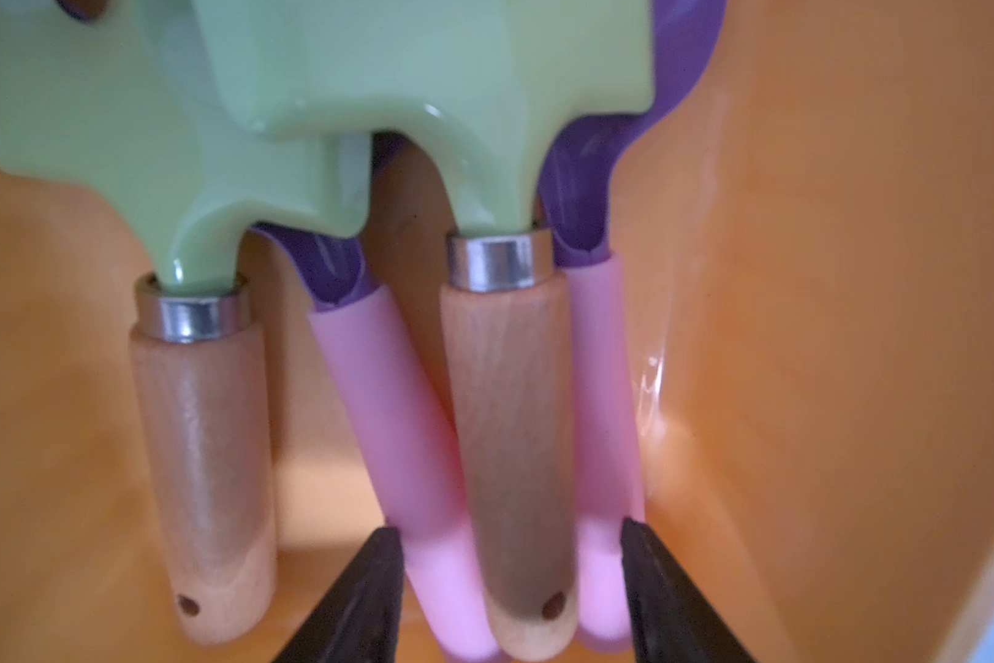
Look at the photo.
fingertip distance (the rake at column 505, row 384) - 0.05 m
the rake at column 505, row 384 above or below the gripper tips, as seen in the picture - above
